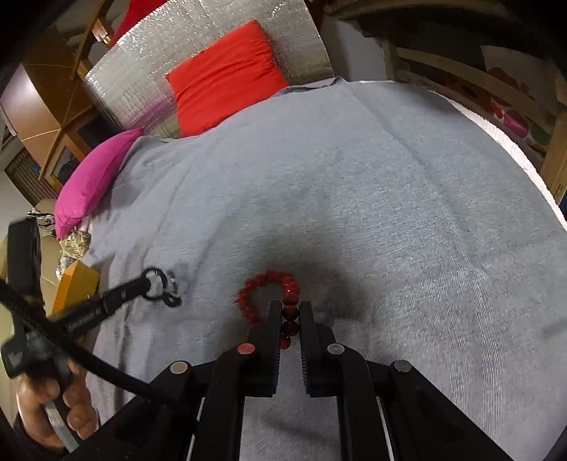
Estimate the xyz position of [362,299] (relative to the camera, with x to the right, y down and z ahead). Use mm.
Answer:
(48, 32, 132)

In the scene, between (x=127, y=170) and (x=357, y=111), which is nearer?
(x=357, y=111)

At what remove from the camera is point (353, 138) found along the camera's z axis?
0.729 feet

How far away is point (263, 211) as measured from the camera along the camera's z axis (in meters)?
0.210

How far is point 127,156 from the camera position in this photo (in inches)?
20.10

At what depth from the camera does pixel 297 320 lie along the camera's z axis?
12.0cm

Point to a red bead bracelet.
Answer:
(269, 284)

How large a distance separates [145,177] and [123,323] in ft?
1.401

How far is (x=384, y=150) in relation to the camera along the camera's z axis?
0.637 ft

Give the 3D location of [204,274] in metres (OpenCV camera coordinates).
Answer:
(-0.078, 0.023, 0.194)

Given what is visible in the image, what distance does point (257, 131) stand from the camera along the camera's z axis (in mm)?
338

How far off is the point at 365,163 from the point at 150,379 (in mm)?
299

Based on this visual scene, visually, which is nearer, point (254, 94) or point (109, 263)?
point (109, 263)

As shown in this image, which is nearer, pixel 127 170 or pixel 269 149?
pixel 269 149

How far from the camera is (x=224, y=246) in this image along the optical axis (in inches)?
8.02

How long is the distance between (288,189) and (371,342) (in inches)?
6.32

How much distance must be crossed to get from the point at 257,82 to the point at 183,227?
556 mm

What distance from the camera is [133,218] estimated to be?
1.235 feet
